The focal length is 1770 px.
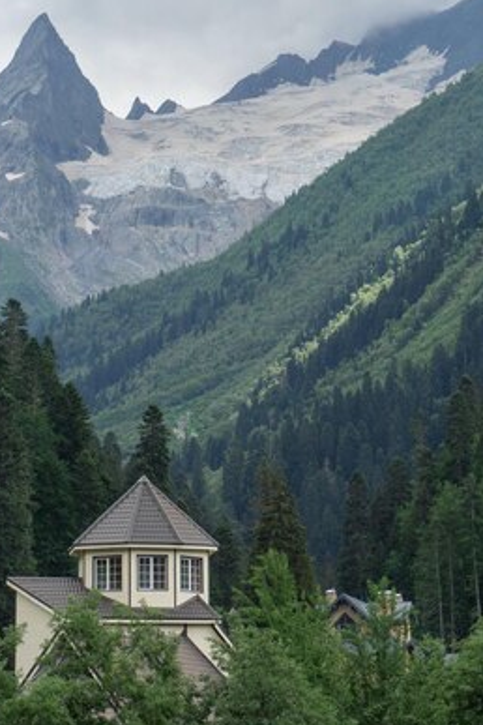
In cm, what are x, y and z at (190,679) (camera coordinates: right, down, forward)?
(-171, 1049, 5890)

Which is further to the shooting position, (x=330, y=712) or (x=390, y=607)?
(x=390, y=607)

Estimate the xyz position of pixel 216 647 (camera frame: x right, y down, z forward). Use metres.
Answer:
(-0.87, 9.78, 60.97)

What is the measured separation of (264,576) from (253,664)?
16.5 metres

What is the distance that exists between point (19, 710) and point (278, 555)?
23147 millimetres

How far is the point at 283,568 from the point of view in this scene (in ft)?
221

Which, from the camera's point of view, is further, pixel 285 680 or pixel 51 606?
pixel 51 606

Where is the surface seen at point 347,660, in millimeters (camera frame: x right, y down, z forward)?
(3849, 10834, 64502)

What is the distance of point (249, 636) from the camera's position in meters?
56.2

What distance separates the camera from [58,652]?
51.3m

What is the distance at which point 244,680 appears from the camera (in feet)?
175

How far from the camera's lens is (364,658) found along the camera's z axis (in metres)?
64.7

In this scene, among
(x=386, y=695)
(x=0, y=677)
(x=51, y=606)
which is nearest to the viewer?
(x=0, y=677)

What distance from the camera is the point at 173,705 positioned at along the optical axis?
167 feet

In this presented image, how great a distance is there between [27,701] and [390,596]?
25414 millimetres

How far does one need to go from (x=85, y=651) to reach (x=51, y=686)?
117 inches

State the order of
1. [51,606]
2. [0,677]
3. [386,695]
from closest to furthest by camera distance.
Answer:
[0,677] < [386,695] < [51,606]

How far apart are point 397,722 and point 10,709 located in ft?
62.1

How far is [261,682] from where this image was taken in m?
53.2

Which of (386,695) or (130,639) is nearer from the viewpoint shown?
(130,639)

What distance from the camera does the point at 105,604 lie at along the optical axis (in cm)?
7702

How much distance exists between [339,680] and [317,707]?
289 inches

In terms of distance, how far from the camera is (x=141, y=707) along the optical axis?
165ft
